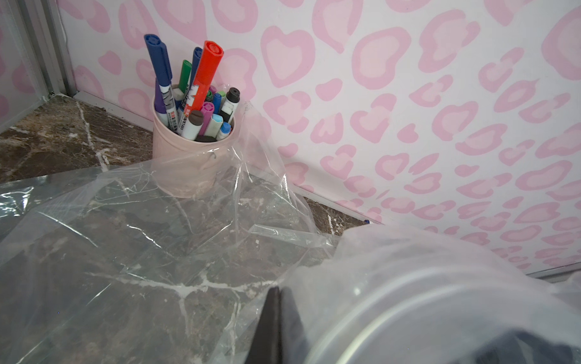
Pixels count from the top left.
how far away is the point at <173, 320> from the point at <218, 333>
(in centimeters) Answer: approx. 5.2 cm
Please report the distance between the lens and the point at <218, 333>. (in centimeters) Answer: approx. 24.7 cm
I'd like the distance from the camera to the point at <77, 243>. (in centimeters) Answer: approx. 22.4 cm
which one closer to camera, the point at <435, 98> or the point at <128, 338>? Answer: the point at <128, 338>
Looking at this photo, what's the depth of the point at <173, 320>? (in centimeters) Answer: approx. 23.3 cm
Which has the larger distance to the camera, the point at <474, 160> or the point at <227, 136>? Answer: the point at <474, 160>
